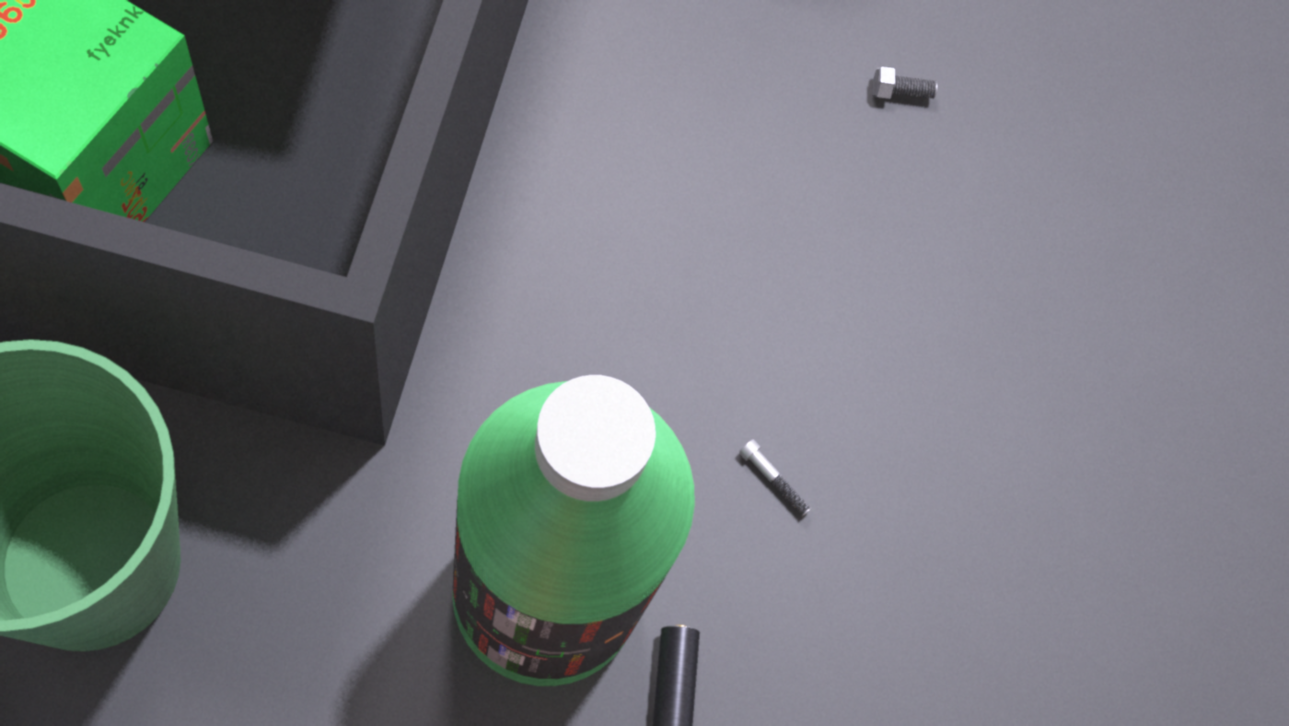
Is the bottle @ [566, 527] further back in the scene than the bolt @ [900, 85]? no
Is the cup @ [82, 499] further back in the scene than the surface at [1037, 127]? no
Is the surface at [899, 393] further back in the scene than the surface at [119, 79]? yes
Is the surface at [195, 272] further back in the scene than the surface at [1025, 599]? no
